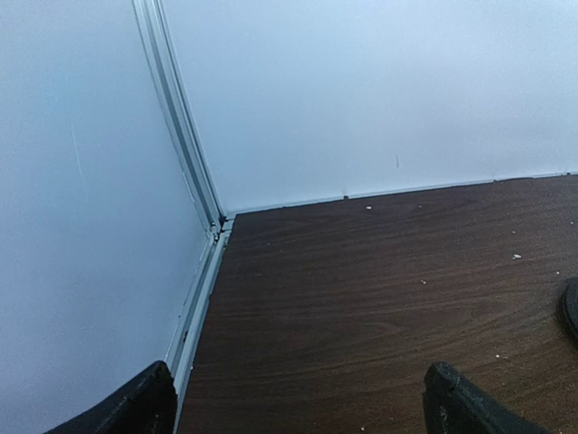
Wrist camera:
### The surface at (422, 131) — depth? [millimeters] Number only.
427

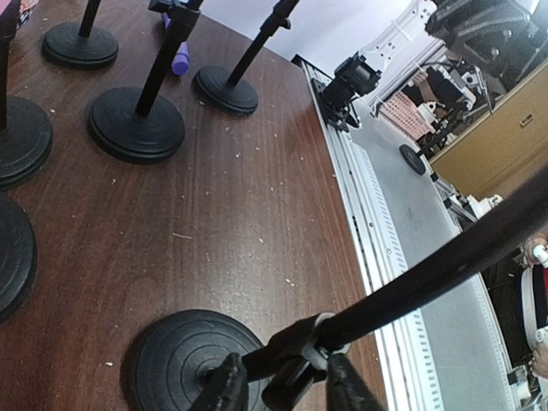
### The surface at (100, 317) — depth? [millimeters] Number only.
180

